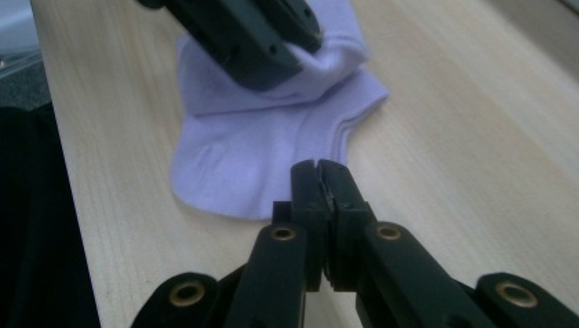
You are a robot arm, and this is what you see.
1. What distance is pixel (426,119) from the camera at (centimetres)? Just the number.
13.8
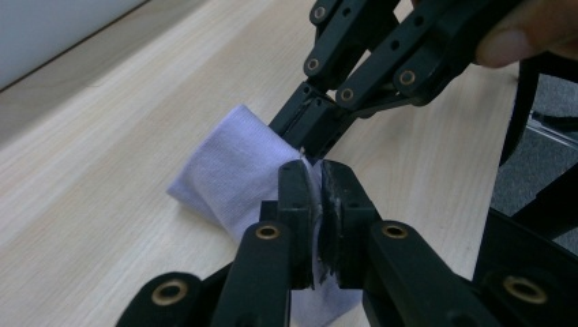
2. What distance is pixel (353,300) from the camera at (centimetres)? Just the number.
10.3
